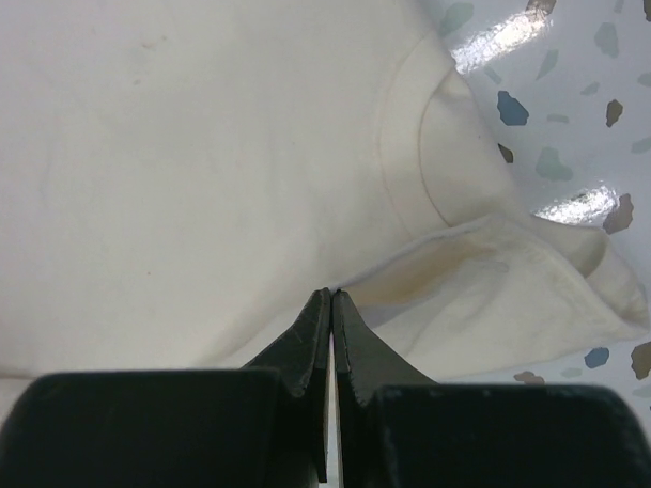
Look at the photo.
pixel (132, 285) vs pixel (556, 321), which is further away -> pixel (132, 285)
what depth is pixel (196, 325) at -> around 32.3 centimeters
What's the depth of pixel (455, 312) in this frame? -> around 27.1 centimeters
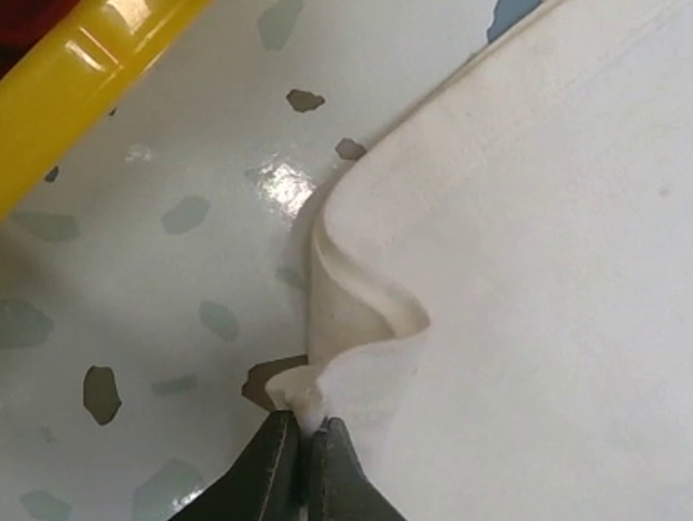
pixel (494, 89) vs pixel (8, 422), which is further away -> pixel (494, 89)
what depth is pixel (185, 244) at -> around 16.4 centimeters
What's the depth of pixel (358, 447) in this frame? -> around 17.8 centimeters
